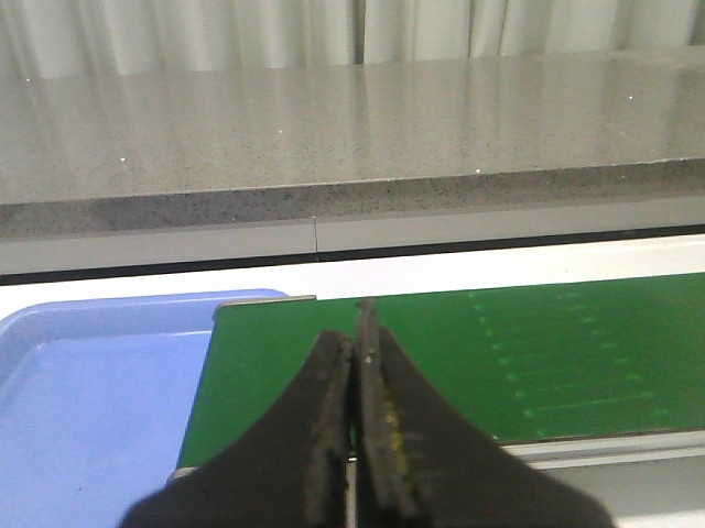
The z-distance from the camera to the blue tray at (99, 385) is 442 mm.
Looking at the spot at pixel (32, 367) and the spot at pixel (662, 270), the one further back is the spot at pixel (662, 270).
Of the spot at pixel (271, 72) and the spot at pixel (62, 328), the shallower in depth is the spot at pixel (62, 328).
